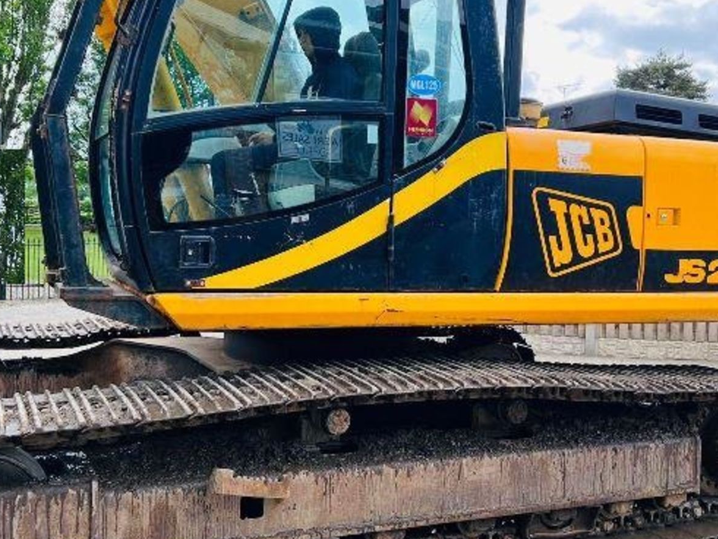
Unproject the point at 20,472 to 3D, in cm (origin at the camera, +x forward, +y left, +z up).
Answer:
(325, 117, -70)

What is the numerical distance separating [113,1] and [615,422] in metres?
3.15

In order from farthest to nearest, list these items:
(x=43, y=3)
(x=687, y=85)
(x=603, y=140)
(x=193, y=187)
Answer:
(x=43, y=3)
(x=687, y=85)
(x=603, y=140)
(x=193, y=187)

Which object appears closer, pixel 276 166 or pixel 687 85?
pixel 276 166

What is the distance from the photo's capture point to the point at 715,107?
5.09m

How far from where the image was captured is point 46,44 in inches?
1349

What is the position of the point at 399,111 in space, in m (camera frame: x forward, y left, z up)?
(3.76, -0.16, 0.64)

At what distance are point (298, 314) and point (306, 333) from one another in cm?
52

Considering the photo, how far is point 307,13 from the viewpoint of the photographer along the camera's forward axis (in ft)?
11.9

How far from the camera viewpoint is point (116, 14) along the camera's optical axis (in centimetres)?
409

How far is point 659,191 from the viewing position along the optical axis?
439 centimetres

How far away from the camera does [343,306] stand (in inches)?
146

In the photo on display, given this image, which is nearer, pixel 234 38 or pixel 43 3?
pixel 234 38

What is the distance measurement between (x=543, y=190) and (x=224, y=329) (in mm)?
1517

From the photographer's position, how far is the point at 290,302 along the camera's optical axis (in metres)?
3.65

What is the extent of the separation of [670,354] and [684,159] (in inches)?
237

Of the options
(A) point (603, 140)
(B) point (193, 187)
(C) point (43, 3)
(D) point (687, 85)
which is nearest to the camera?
(B) point (193, 187)

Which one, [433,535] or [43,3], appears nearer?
[433,535]

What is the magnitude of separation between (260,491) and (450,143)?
5.18 feet

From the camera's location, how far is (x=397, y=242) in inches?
150

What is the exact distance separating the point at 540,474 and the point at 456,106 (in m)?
1.59

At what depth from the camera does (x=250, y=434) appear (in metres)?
3.70

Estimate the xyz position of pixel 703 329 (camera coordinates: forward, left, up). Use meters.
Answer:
(10.16, -3.66, -0.63)
